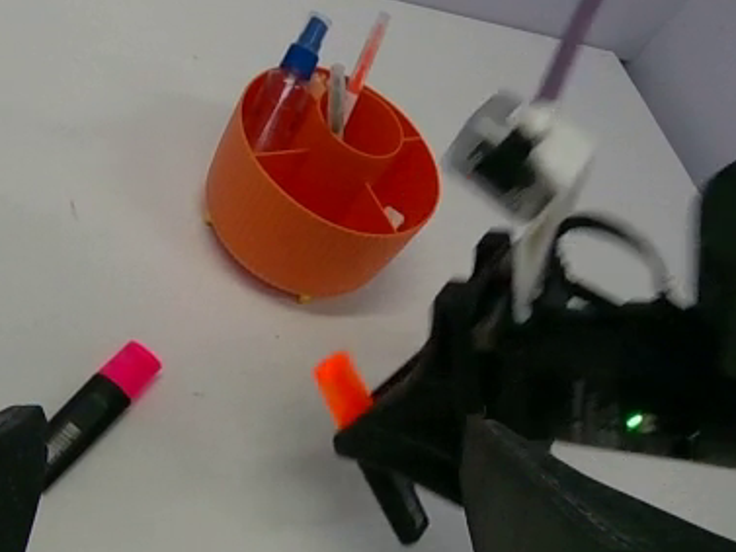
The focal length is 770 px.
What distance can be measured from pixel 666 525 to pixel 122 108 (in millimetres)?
550

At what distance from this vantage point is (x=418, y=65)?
2.652 ft

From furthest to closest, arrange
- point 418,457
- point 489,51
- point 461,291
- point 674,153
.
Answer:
point 674,153 → point 489,51 → point 418,457 → point 461,291

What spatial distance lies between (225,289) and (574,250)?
0.374m

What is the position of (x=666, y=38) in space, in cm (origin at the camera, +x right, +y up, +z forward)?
(37.7, 30.1, 105.0)

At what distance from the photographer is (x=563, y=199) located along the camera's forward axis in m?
0.279

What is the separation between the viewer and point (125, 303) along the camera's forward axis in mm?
475

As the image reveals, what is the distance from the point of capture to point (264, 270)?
511mm

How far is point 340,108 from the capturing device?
1.562ft

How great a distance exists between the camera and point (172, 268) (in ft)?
1.671

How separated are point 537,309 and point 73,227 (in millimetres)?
322

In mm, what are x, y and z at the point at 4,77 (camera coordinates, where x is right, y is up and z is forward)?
(-258, 142, 532)

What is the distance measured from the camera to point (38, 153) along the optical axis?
508 mm

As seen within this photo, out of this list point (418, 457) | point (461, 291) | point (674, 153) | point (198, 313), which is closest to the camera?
point (461, 291)

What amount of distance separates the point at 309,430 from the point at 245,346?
2.75 inches

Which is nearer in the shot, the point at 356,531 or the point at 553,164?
the point at 553,164

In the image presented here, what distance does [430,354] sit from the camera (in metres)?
0.308

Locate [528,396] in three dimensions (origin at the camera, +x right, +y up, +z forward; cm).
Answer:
(6.0, -4.6, 29.5)

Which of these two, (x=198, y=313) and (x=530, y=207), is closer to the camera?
(x=530, y=207)

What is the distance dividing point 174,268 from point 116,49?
209mm

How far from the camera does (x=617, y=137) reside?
0.927 metres

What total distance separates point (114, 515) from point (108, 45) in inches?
14.99
